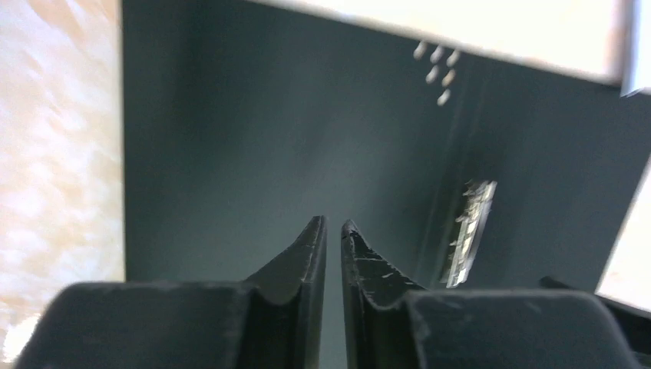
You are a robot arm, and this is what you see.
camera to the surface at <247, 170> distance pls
0.230 meters.
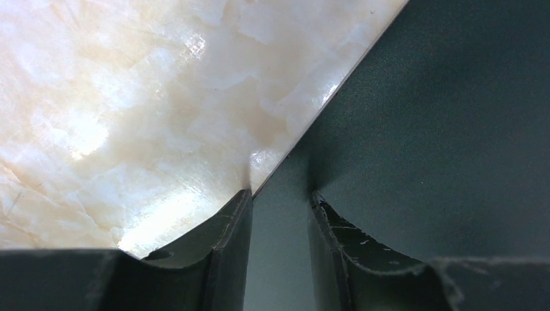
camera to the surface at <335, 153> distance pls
0.138 meters.
